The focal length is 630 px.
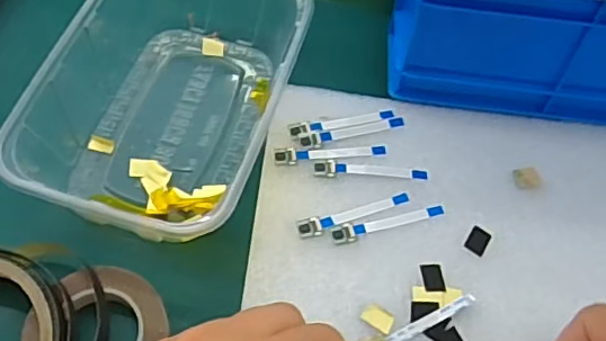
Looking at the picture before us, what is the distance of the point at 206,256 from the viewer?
310 millimetres

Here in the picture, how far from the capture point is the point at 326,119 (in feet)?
1.154

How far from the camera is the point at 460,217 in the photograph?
1.070ft

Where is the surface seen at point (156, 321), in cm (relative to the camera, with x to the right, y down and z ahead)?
(-6.7, 6.8, 28.4)

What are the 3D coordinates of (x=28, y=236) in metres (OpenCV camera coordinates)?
(-0.139, 0.034, 0.318)

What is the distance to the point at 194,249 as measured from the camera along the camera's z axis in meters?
0.313

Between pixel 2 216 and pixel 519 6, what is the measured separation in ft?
0.914

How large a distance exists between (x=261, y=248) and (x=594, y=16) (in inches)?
7.77

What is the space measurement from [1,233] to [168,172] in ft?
0.290

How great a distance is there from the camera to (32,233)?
0.319 meters

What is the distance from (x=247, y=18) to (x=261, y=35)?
0.013m

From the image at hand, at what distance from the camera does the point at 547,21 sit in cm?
32.2

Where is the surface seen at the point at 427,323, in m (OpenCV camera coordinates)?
(0.057, 0.071, 0.292)

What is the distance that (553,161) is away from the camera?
0.351m

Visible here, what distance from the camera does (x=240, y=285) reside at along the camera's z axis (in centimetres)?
29.8

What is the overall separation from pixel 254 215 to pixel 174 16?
145 millimetres

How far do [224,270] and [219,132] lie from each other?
8.5 cm

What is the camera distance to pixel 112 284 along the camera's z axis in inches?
11.38
